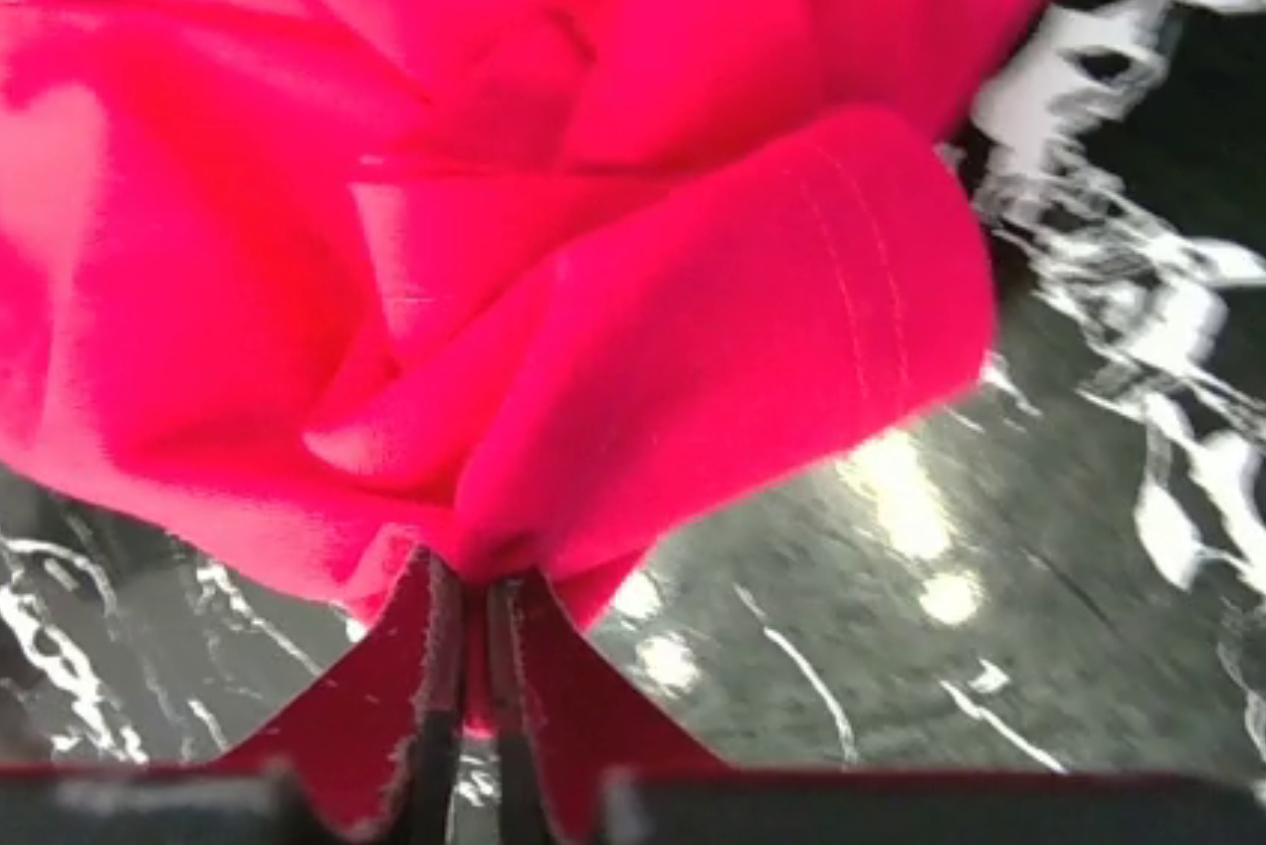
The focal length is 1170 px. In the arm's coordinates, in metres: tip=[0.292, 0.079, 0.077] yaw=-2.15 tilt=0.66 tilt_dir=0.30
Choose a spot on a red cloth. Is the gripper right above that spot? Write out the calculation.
Red cloth: at (362, 120)
Spot straight below the gripper: (678, 375)
Error right in the image ~ -0.047 m
Error up in the image ~ 0.042 m
Image right, in the arm's axes = (cos(yaw), sin(yaw)) = (cos(-2.15), sin(-2.15)) = (-0.547, -0.837)
Image up, in the arm's axes = (-sin(yaw), cos(yaw)) = (0.837, -0.547)
Move = error right * image right + error up * image up = -0.047 * (-0.547, -0.837) + 0.042 * (0.837, -0.547) = (0.061, 0.016) m
Goal = tip + move = (0.292, 0.079) + (0.061, 0.016) = (0.353, 0.095) m
Length of the move = sqrt(0.061**2 + 0.016**2) = 0.063 m
Lined up (within 0.02 m)? 0.063 >= 0.02, so no
